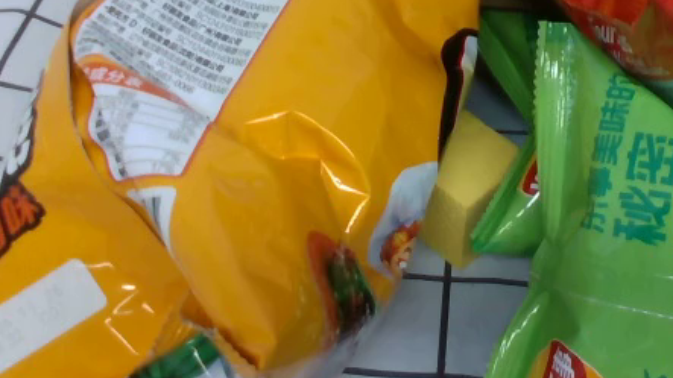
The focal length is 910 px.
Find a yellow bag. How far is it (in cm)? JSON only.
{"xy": [246, 149], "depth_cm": 22.8}
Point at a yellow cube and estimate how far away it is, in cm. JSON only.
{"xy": [467, 199], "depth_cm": 31.2}
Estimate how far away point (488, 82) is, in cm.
39.0
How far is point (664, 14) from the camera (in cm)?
21.3
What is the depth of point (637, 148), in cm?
24.8
